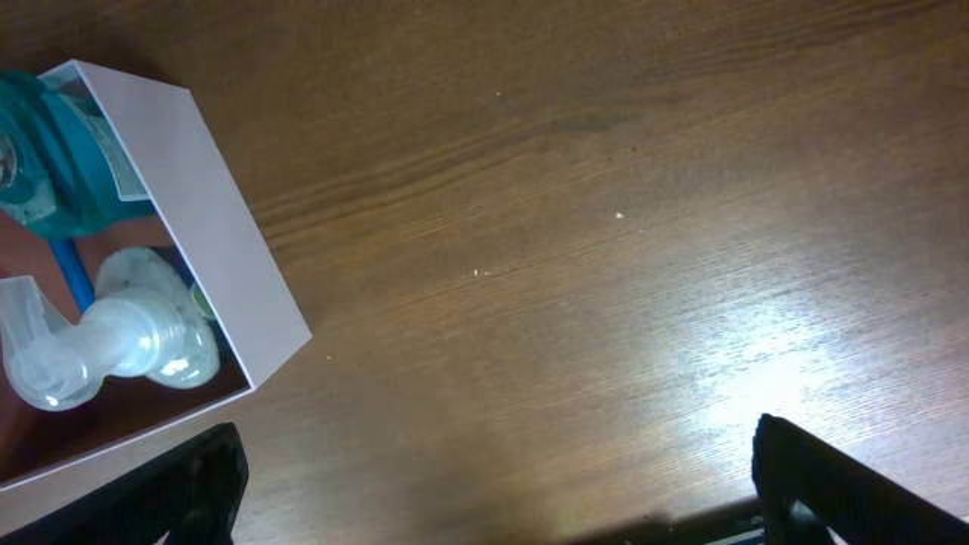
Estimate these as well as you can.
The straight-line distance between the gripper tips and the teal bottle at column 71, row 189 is 23.9 cm.
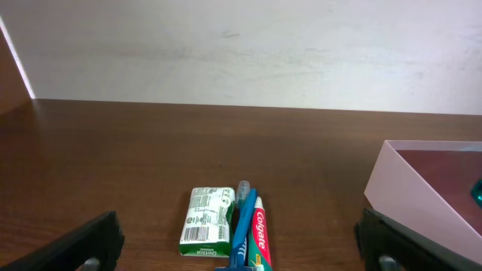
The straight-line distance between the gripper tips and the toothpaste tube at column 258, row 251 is 17.8 cm.
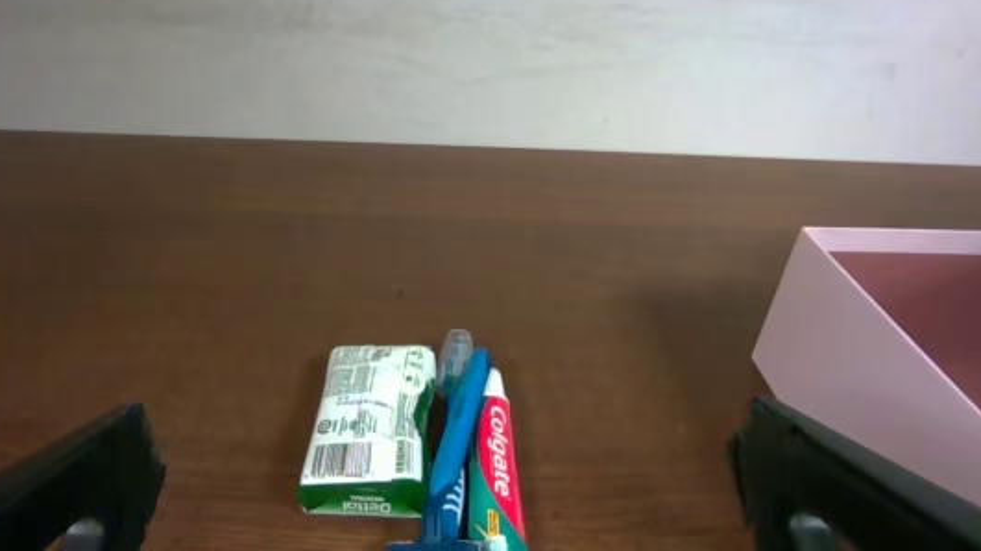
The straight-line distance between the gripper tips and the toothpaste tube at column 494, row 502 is 17.8 cm.
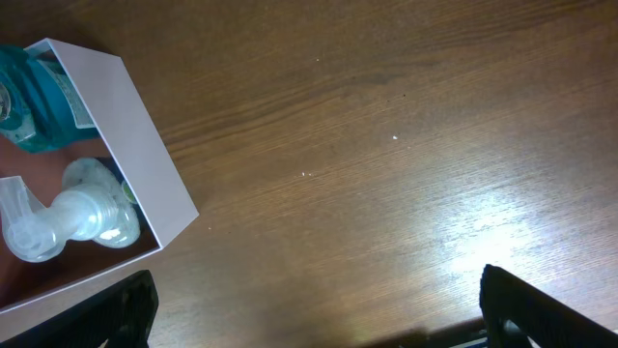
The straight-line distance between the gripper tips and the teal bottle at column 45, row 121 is 23.9 cm.
